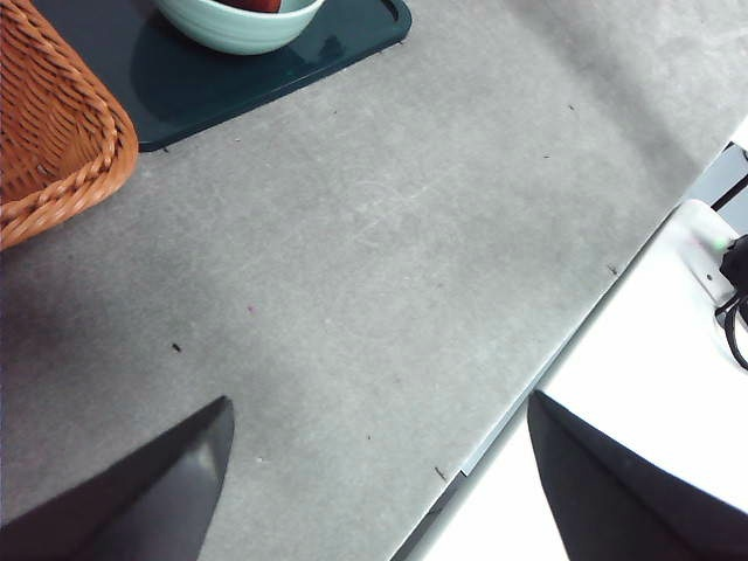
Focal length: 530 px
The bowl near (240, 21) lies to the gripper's left.
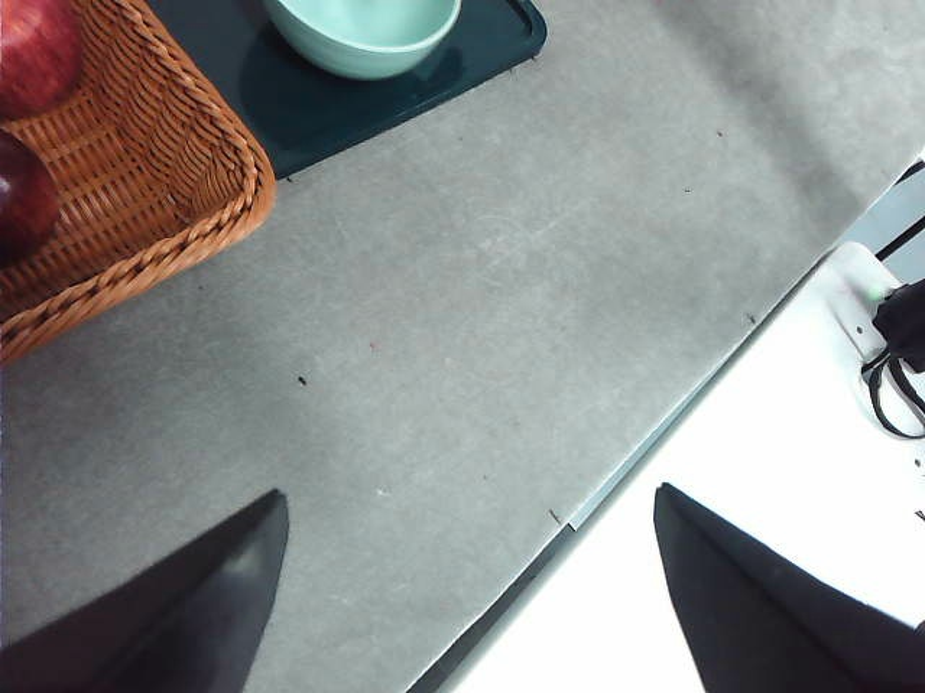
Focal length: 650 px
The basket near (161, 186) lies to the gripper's left.
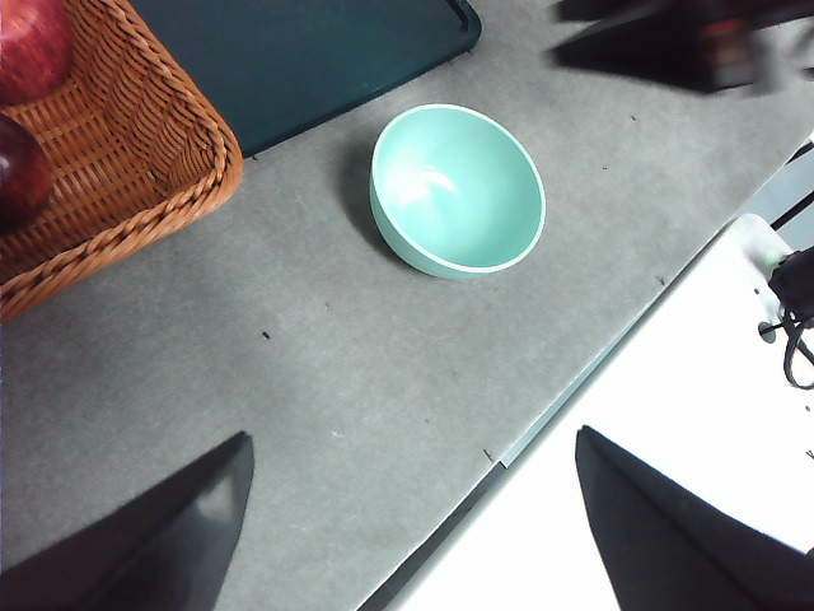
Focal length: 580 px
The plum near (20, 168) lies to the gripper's left.
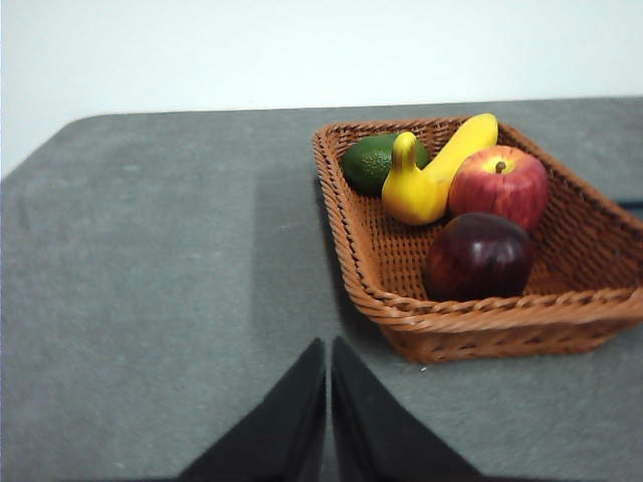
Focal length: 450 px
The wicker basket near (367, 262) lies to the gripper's right.
